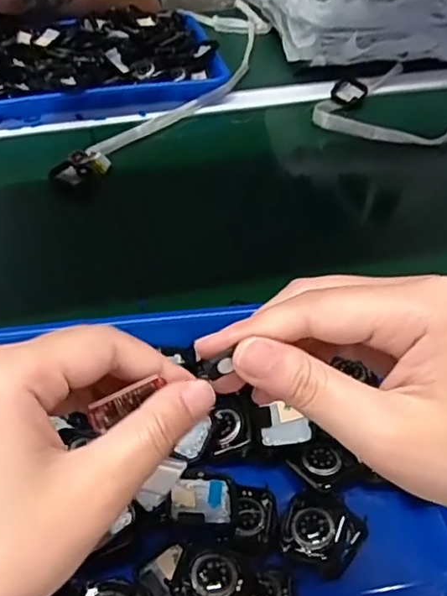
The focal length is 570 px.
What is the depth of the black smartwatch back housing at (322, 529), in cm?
33.6
